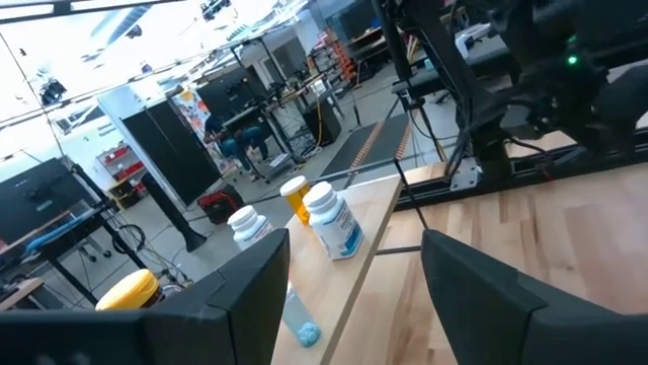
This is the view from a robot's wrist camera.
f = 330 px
Operator: Checking alignment with the white cap seen at (298, 181): does the arm go left or right?
Robot: left
Operator: From the wrist cam's point of view, where is the yellow cap seen at (134, 290) relative to the gripper's aim, horizontally and vertically? Answer in inches.
Robot: left by 6.4; down by 4.3
Operator: Tell the distance of the fingers tips to the white bottle seen at (334, 223). Answer in inches. Just the number.
Robot: 10.3
